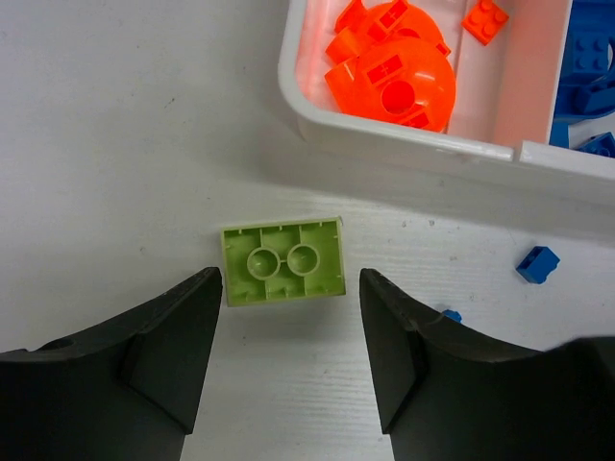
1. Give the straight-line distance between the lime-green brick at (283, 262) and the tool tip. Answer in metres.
It measures 0.007 metres.
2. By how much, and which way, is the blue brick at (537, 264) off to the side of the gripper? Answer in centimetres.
Roughly 11.3 centimetres to the right for the blue brick at (537, 264).
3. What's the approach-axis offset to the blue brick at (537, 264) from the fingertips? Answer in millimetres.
Around 18 millimetres forward.
